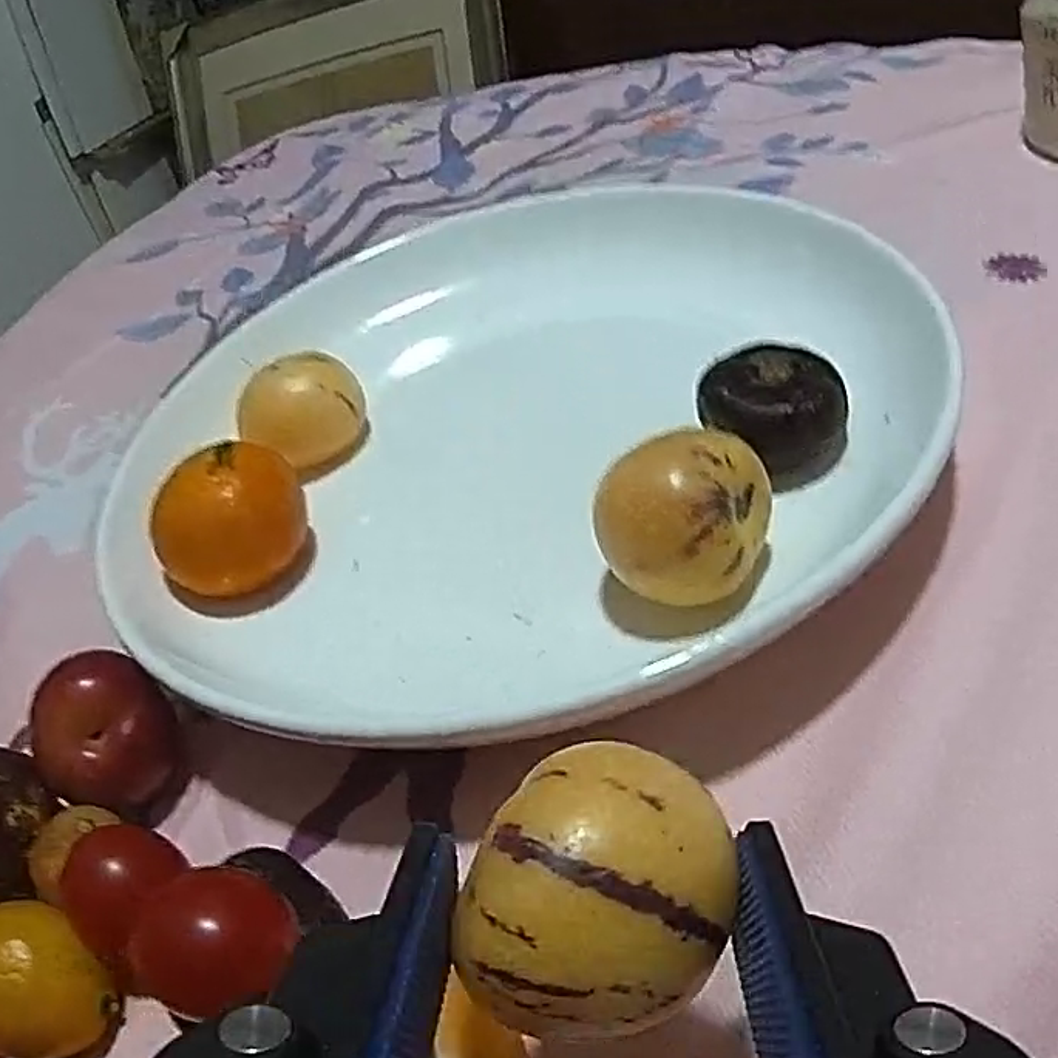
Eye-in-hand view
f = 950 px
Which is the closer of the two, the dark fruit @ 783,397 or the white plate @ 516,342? The dark fruit
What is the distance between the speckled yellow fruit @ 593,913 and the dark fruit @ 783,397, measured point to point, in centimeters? 17.0 centimeters
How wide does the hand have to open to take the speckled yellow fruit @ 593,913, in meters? 0.033 meters
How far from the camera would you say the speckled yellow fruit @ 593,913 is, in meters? 0.105 meters
